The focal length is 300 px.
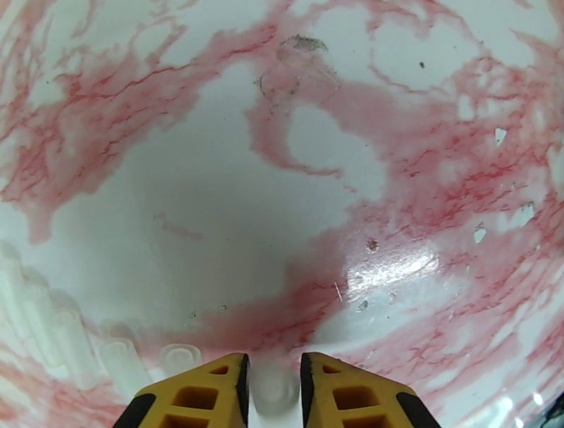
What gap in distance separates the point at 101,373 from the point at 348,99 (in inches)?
5.88

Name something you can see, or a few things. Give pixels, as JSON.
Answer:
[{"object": "clear pen cap", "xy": [273, 386]}]

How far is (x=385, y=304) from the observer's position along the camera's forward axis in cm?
9.6

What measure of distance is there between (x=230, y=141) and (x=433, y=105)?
0.204ft

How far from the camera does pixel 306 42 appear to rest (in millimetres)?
72

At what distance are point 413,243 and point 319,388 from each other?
54 mm

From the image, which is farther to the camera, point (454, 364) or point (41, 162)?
point (454, 364)

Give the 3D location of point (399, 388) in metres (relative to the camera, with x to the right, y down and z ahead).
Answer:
(0.032, 0.044, 0.062)

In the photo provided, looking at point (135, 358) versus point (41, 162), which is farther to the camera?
point (135, 358)

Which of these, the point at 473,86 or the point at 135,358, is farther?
the point at 135,358

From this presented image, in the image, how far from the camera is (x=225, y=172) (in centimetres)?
8.2

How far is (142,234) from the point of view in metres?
0.087

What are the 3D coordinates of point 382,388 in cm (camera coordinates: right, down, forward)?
(2.8, 4.4, 6.4)

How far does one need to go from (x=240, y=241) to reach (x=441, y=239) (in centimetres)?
6.7

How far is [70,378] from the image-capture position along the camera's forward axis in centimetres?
10.9

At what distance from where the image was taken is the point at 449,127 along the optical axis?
0.258 ft

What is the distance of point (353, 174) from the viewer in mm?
83

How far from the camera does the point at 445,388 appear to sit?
11.5cm
